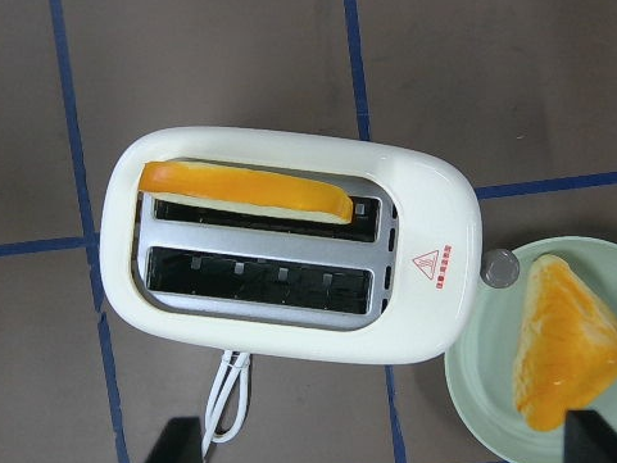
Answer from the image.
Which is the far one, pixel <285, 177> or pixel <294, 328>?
pixel <294, 328>
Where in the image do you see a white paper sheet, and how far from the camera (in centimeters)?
This image doesn't seem to have a white paper sheet in it.
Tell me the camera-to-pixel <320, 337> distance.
34.2 centimetres
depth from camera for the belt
I don't see any belt in this image.
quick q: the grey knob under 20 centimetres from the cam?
no
